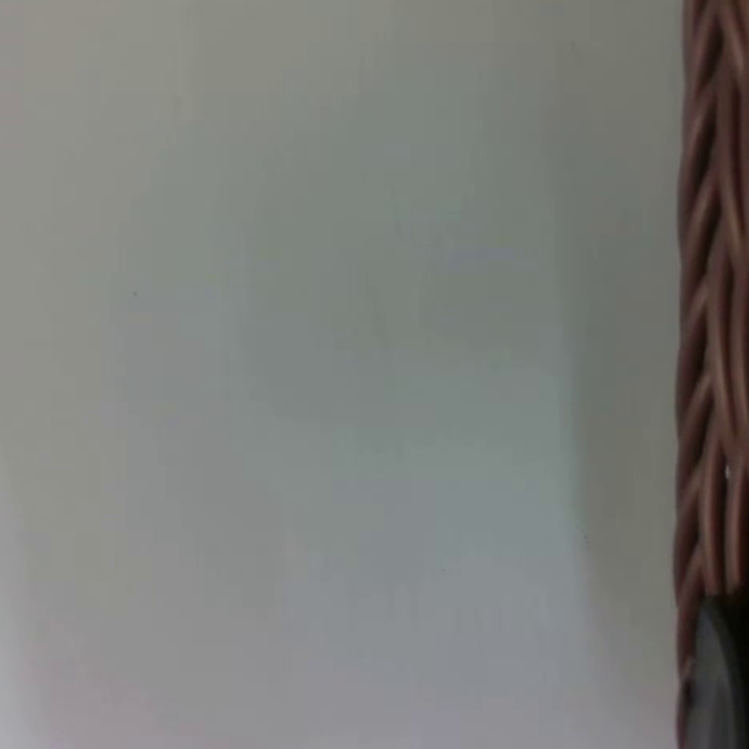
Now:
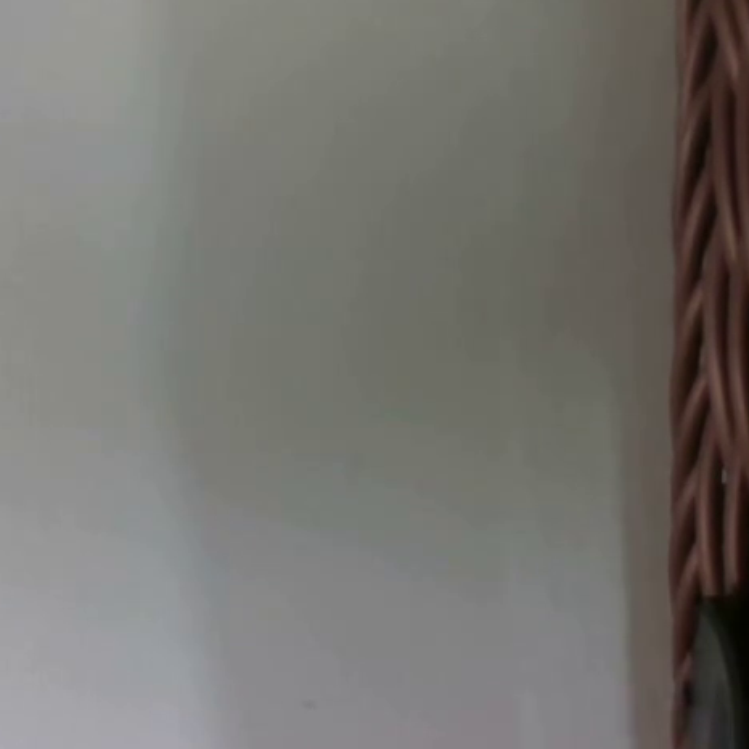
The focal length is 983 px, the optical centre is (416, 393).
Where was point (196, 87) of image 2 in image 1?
out of view
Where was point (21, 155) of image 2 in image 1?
out of view
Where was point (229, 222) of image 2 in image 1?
out of view
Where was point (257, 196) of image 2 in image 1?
out of view
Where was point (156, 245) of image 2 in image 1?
out of view
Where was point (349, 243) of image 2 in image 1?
out of view
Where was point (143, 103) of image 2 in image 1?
out of view
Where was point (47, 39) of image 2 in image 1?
out of view
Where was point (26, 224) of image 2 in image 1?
out of view
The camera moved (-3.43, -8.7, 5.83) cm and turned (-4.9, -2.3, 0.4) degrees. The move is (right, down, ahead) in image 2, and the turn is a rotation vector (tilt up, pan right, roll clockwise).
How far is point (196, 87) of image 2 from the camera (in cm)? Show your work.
Same point in image 1: out of view, so can't triangulate
Depth: about 14.1 cm
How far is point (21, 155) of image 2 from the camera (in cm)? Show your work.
Same point in image 1: out of view, so can't triangulate
Depth: about 13.4 cm
